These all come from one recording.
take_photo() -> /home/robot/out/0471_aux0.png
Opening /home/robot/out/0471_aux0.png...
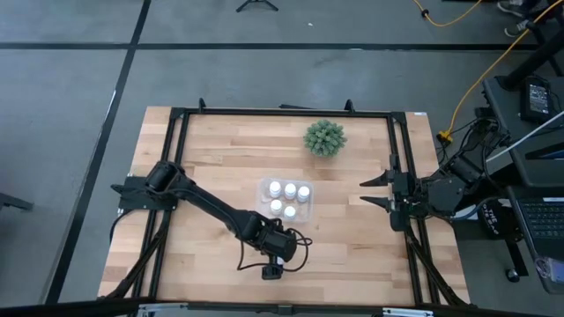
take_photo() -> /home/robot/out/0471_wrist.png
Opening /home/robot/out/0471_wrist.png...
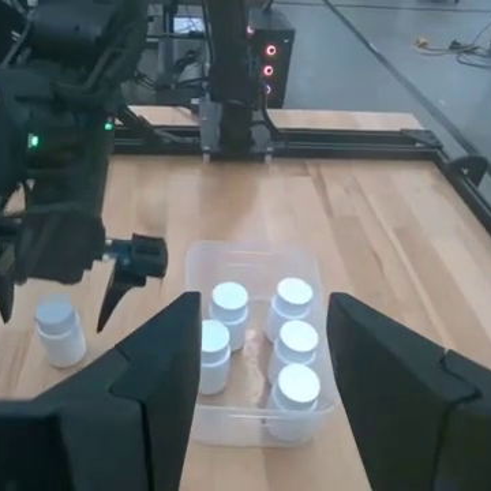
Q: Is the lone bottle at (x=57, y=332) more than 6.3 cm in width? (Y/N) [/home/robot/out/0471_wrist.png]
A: N.
